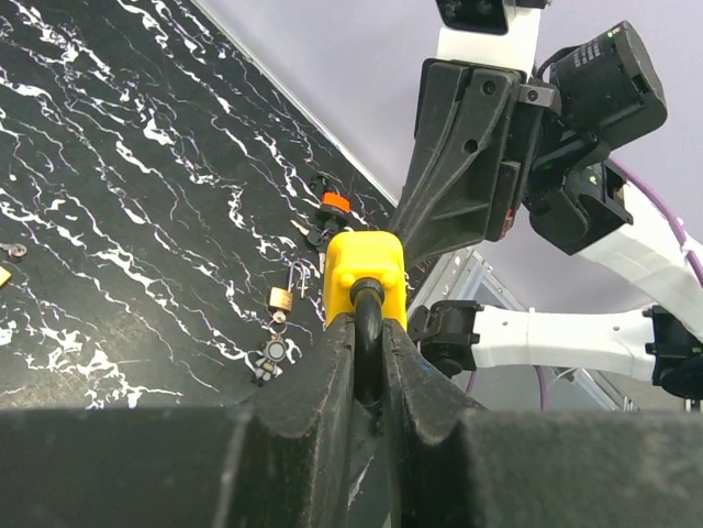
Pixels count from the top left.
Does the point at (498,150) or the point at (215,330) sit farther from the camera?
the point at (215,330)
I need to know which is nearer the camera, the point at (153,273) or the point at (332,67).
the point at (153,273)
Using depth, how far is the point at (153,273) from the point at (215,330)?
9.6 cm
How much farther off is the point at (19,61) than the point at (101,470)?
54.3 cm
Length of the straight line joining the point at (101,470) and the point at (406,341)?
8.9 cm
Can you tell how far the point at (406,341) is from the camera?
11.5 cm
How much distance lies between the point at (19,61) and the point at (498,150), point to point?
59.2 cm
